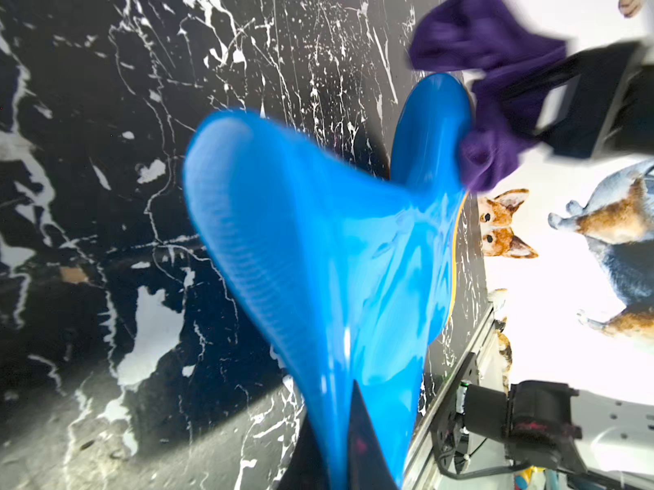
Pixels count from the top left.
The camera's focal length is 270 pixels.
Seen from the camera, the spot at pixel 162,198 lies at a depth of 139 mm.
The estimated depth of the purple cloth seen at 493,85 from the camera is 223 mm.
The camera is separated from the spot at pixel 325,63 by 233 mm.
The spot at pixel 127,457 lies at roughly 126 mm from the camera.
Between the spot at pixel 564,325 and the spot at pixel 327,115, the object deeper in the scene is the spot at pixel 564,325.
